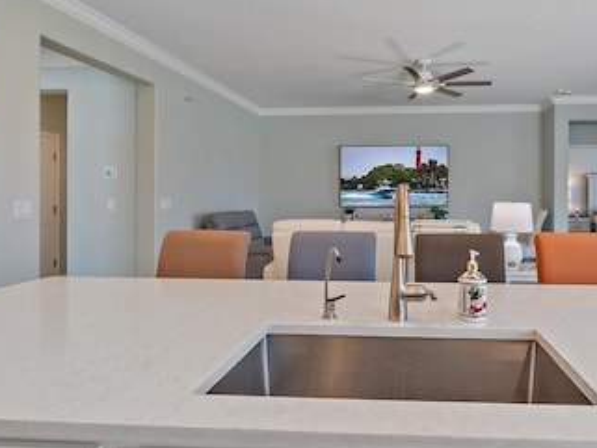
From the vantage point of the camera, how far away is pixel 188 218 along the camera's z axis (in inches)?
224

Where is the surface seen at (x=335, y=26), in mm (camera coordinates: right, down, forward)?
(310, -1576, 3752)

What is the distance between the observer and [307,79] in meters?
5.63

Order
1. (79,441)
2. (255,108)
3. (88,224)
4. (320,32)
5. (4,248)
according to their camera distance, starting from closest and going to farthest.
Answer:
(79,441), (4,248), (320,32), (88,224), (255,108)

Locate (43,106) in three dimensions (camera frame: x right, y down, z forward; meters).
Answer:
(-2.90, -1.42, 6.29)

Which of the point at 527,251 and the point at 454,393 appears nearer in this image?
the point at 454,393

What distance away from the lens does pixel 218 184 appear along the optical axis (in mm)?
6466

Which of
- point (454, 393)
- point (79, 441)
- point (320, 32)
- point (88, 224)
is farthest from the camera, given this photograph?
point (88, 224)

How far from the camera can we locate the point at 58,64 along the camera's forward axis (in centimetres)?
546

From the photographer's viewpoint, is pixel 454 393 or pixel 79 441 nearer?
pixel 79 441

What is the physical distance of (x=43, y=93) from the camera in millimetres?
6032

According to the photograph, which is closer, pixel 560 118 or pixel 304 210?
pixel 560 118

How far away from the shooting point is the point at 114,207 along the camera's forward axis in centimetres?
552

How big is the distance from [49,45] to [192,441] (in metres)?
3.63

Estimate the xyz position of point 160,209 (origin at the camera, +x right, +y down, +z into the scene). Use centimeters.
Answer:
(-126, -17, 503)

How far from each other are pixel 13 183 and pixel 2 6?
1.05 metres

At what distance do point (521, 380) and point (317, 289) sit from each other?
2.50 ft

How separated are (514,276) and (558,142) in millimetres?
3193

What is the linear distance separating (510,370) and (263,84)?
17.7 ft

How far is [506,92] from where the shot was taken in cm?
588

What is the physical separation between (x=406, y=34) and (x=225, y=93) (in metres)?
3.20

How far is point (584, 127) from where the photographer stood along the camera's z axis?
21.9 ft

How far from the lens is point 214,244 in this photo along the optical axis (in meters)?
2.40
